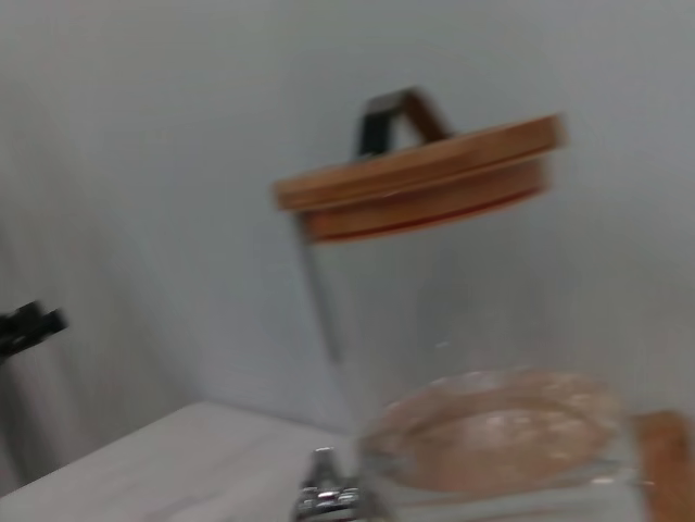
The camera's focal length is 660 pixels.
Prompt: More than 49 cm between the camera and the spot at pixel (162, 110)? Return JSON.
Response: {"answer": true}

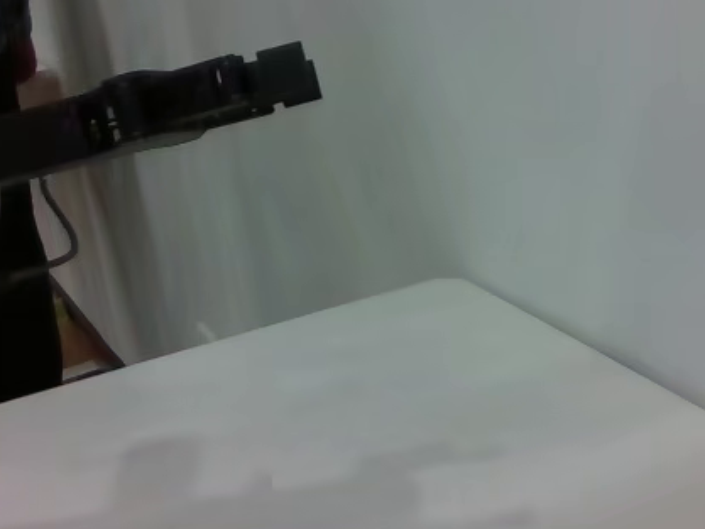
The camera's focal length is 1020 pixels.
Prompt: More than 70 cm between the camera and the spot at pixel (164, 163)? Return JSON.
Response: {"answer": true}

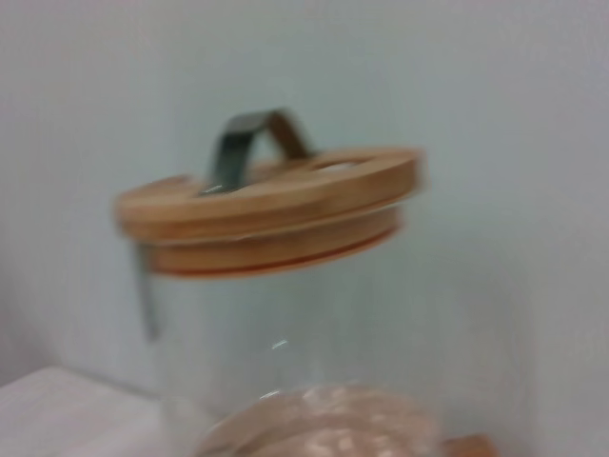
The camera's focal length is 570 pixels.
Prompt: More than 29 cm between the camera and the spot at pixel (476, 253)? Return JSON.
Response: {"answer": true}

